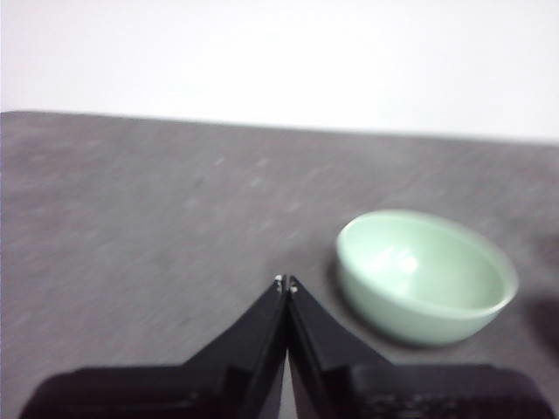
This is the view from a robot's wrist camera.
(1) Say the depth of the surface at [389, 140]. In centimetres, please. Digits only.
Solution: 78.0
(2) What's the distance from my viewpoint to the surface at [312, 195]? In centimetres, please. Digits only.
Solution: 52.5
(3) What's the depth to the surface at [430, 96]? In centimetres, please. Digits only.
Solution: 79.1
